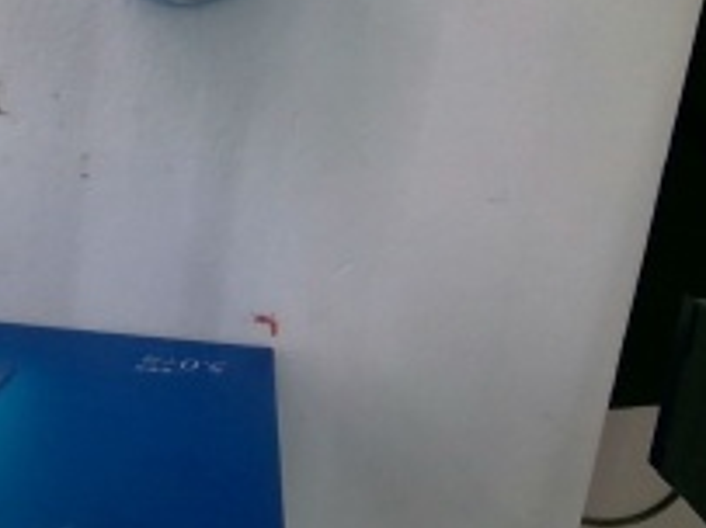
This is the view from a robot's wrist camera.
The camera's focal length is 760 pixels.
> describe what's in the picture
A blurry view of a white surface with a flat blue item at the lower left, a small red mark by its corner, and dark shapes with a cable off the right edge.
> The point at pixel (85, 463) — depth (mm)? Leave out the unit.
193
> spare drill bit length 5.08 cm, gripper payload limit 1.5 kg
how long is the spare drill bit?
The spare drill bit is 5.08 cm long.
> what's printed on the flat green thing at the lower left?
That flat thing is blue, not green, and it has small white upside-down text near its top edge.
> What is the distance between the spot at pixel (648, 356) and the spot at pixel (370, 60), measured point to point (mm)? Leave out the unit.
175
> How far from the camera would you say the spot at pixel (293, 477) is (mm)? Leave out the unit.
322
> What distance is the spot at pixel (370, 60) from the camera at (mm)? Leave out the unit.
289
